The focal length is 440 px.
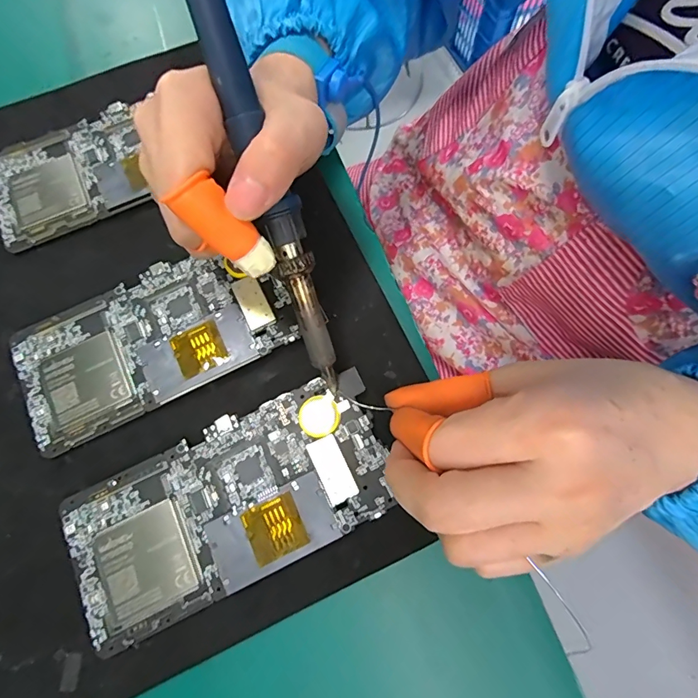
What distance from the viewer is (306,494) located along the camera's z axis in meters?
0.20

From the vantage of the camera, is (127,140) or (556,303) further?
(556,303)

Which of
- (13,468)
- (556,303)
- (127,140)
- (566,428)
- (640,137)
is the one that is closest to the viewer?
(566,428)

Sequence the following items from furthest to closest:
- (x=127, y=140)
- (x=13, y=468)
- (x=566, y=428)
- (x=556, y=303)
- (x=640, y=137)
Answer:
(x=556, y=303) → (x=127, y=140) → (x=13, y=468) → (x=640, y=137) → (x=566, y=428)

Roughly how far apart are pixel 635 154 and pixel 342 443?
0.610 feet

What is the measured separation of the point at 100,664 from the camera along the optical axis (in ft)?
0.63

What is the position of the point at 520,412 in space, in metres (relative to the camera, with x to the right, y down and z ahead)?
(0.057, 0.021, 0.145)

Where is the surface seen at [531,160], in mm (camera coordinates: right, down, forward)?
(118, -122, 282)

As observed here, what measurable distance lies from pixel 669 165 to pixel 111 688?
1.076 feet

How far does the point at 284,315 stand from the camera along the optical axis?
233mm

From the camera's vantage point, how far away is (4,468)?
0.717 feet

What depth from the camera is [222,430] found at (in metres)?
0.22

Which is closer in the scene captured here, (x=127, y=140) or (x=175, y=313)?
(x=175, y=313)

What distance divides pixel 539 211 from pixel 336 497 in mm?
226

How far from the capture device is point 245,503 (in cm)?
20.5

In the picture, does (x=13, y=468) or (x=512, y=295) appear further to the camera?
(x=512, y=295)

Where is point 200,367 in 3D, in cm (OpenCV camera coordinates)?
(-7.6, 0.9, 22.3)

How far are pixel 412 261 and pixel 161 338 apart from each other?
24.0 centimetres

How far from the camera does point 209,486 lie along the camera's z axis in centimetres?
20.9

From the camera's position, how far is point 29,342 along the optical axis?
0.23 meters

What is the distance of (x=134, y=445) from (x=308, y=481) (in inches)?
3.56

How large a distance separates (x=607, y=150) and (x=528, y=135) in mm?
103

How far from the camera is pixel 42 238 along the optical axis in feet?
0.83
